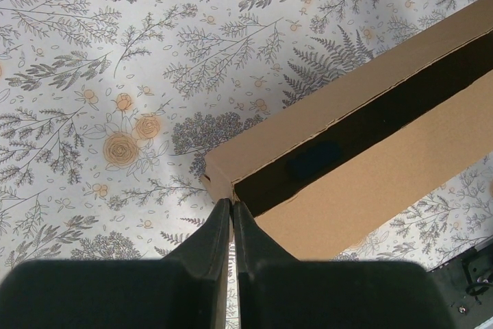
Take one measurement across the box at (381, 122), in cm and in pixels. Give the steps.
Real span ≈ 10.4 cm
Edge pixels: (353, 71), (423, 195)
Apparent span = √((423 − 353)² + (195 − 71)²) = 142 px
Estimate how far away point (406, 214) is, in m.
0.43
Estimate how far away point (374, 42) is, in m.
0.40
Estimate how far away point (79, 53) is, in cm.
33.1
